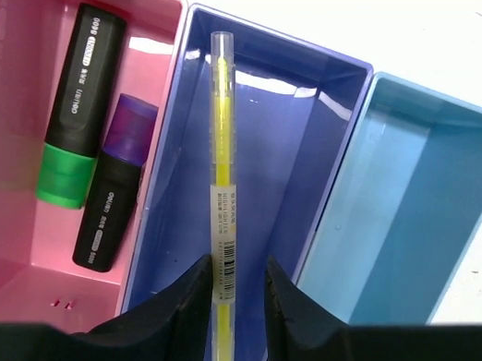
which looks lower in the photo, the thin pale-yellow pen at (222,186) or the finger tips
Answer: The finger tips
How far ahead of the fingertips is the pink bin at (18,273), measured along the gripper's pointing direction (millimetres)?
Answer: 28
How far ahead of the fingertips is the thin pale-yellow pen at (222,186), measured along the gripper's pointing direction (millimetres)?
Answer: 18
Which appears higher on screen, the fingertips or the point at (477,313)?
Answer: The fingertips
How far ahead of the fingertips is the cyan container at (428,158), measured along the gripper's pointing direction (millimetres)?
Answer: 84
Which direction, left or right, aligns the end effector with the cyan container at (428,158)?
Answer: right
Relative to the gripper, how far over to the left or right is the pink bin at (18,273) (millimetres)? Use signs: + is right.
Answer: -133
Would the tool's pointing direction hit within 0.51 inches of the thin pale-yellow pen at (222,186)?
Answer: No
